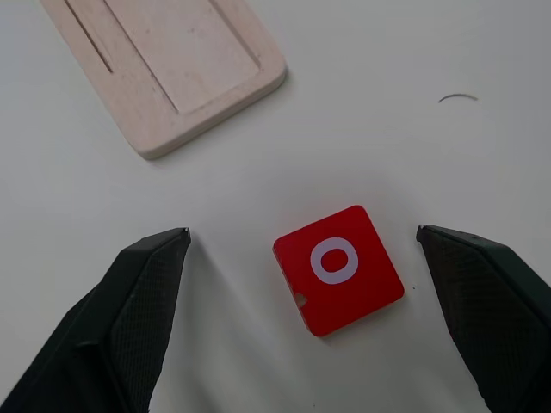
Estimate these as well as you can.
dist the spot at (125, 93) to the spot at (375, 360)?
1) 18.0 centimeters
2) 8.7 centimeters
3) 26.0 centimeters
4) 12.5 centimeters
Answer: 4
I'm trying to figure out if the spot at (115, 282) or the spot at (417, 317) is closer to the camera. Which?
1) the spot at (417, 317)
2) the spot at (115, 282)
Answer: 2
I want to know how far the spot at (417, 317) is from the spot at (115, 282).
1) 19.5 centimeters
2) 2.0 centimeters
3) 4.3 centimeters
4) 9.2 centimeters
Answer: 4
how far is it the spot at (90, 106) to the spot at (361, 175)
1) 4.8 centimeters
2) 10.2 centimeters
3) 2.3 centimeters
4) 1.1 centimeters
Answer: 2
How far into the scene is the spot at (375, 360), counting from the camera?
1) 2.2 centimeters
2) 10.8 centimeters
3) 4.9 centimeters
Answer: 2
